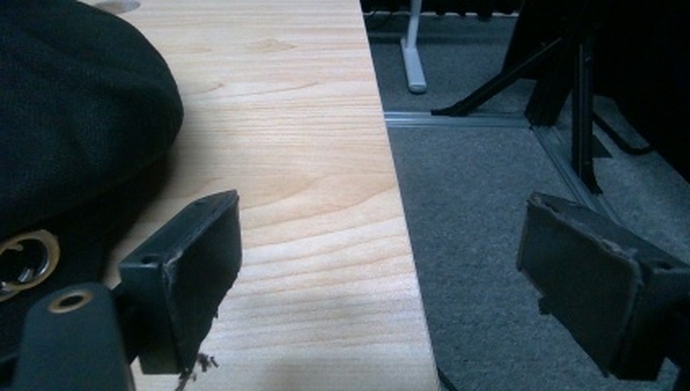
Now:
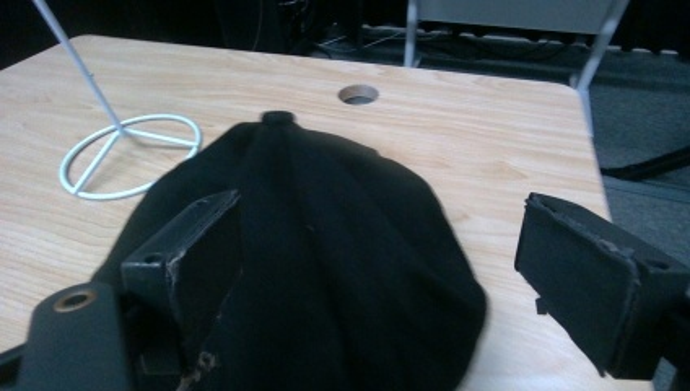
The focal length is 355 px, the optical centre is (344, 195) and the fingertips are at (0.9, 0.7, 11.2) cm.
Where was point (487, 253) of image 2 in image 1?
[238, 110]
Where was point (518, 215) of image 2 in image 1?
[279, 76]
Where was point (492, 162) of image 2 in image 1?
[260, 40]
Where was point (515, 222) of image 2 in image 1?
[275, 81]
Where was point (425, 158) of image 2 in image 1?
[183, 47]
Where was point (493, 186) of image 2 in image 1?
[258, 58]
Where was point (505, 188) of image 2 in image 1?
[270, 57]
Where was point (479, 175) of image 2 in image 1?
[243, 51]
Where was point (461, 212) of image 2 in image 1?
[216, 83]
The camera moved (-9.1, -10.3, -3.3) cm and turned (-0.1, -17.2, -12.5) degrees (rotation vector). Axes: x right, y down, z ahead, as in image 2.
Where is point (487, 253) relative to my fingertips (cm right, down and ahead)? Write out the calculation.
In image 1: (238, 110)
Lens distortion: small
With the camera's turn undone = (238, 110) rotated by (0.1, 17.2, 12.5) degrees = (367, 103)
Shift in y = 103 - 253 = -150 px
Pixels from centre = 103 - 195 = -92 px
Depth = (focal length × move down - pixels from centre × move ahead) / shift = (355 × (-10.3) - (-92) × (-3.3)) / (-150) = (-3656.5 - 303.6) / (-150) = -3960.1 / (-150) = 26.4 cm
Right of the camera = (x - centre x) × depth / focal length = (487 - 344) × 26.4 / 355 = 10.6 cm
Down from the camera = (y - centre y) × depth / focal length = (253 - 195) × 26.4 / 355 = 4.3 cm
Offset = (right, down, depth) - fingertips = (10.6, 4.3, 26.4) - (0.9, 0.7, 11.2) = (9.7, 3.6, 15.2) cm
Between the fingers? no
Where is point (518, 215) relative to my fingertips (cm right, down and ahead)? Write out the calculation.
In image 1: (279, 76)
Lens distortion: small
With the camera's turn undone = (279, 76) rotated by (0.1, 17.2, 12.5) degrees = (413, 76)
Shift in y = 76 - 215 = -139 px
Pixels from centre = 76 - 195 = -119 px
Depth = (focal length × move down - pixels from centre × move ahead) / shift = (355 × (-10.3) - (-119) × (-3.3)) / (-139) = (-3656.5 - 392.7) / (-139) = -4049.2 / (-139) = 29.1 cm
Right of the camera = (x - centre x) × depth / focal length = (518 - 344) × 29.1 / 355 = 14.3 cm
Down from the camera = (y - centre y) × depth / focal length = (215 - 195) × 29.1 / 355 = 1.6 cm
Offset = (right, down, depth) - fingertips = (14.3, 1.6, 29.1) - (0.9, 0.7, 11.2) = (13.4, 0.9, 17.9) cm
Between the fingers? no
